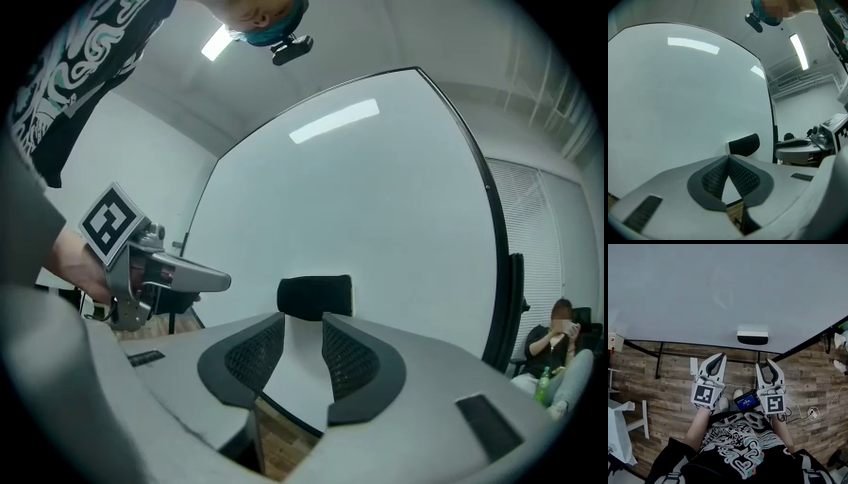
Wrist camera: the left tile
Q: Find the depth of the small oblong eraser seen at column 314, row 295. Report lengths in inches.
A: 6.4
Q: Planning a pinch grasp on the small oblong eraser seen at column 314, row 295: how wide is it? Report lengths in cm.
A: 5.3
